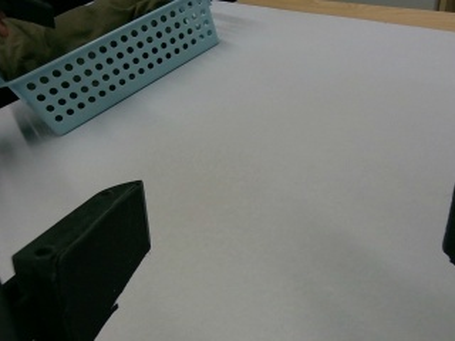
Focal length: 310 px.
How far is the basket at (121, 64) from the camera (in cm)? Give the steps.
True size ≈ 27.1 cm
Edges: (22, 102), (216, 31)
Size in the image = √((216 − 22)² + (102 − 31)²) = 207 px
Distance from the camera = focal length × true size / size in the image = 310 × 27.1 / 207 = 40.6 cm
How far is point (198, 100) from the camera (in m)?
0.377
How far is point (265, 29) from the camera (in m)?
0.487
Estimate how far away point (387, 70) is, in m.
0.329
